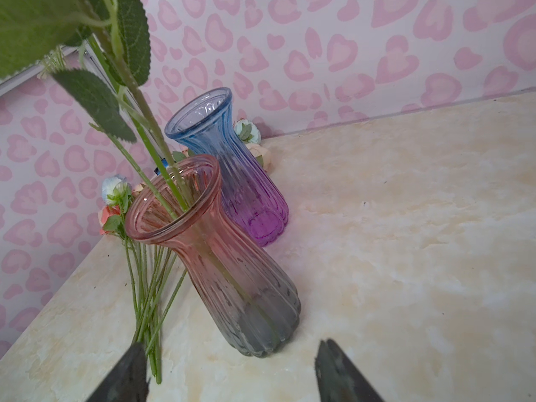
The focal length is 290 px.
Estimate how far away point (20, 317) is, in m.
0.698
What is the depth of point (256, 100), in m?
0.695
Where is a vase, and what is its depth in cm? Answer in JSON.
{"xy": [200, 126], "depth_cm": 33.8}
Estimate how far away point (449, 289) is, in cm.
29.4
